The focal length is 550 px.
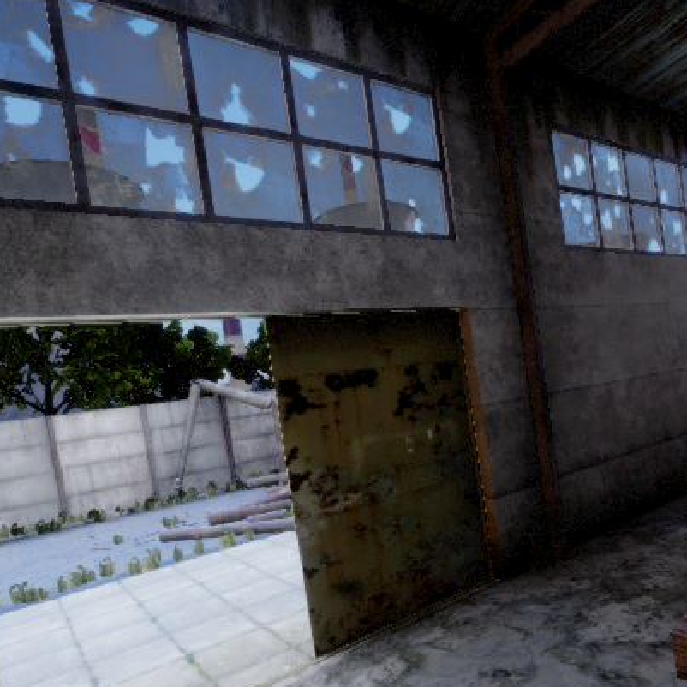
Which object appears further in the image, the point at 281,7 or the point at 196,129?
the point at 281,7

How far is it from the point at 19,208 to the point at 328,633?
16.8ft

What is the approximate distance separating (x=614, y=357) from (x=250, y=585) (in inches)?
296

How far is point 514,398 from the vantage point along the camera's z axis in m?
7.76

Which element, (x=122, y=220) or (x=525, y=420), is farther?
(x=525, y=420)

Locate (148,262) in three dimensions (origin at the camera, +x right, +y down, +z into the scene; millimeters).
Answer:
(-1770, -707, 5569)

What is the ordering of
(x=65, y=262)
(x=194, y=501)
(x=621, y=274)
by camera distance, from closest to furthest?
(x=65, y=262), (x=621, y=274), (x=194, y=501)

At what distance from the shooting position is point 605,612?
5642 mm

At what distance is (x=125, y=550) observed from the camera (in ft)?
45.7

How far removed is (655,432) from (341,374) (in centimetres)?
670

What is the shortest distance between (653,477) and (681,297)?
388 cm

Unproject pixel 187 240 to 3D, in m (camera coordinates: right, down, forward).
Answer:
(-1.47, -0.96, 5.79)

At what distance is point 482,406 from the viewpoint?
292 inches

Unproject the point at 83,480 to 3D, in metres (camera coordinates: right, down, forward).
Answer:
(-8.90, 4.90, 20.18)

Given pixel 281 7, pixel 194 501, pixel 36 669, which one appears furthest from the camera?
pixel 194 501

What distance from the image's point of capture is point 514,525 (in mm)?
7400

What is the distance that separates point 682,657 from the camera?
2198mm

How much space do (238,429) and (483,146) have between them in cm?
1727

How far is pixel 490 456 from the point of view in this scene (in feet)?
24.2

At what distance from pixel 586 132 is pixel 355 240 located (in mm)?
5608

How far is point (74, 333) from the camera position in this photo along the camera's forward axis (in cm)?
2177

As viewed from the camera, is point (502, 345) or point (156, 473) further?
point (156, 473)

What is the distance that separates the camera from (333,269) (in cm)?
656
